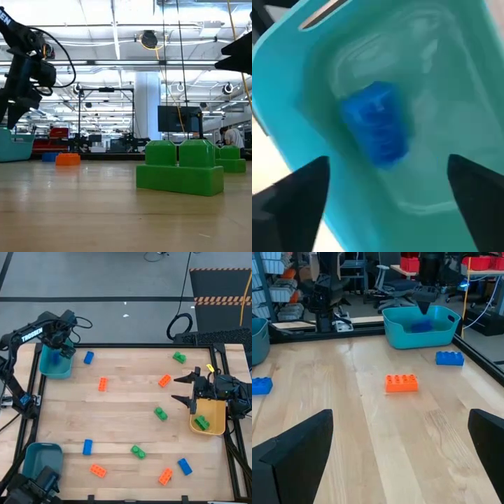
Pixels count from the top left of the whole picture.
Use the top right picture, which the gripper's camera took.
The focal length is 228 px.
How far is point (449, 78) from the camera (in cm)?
18.0
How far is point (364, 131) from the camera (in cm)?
18.7
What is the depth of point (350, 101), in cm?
18.6
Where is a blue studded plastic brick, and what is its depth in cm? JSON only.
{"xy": [376, 125], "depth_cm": 18.8}
